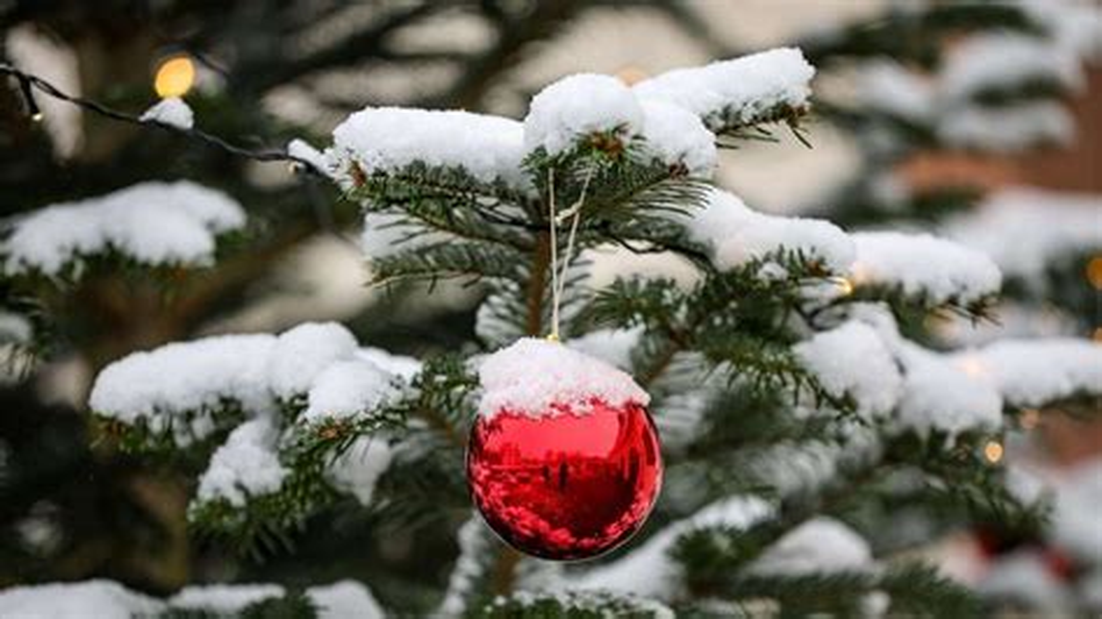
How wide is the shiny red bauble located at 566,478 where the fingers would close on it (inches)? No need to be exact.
Roughly 3 in
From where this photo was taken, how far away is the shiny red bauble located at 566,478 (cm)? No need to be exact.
Roughly 84 cm
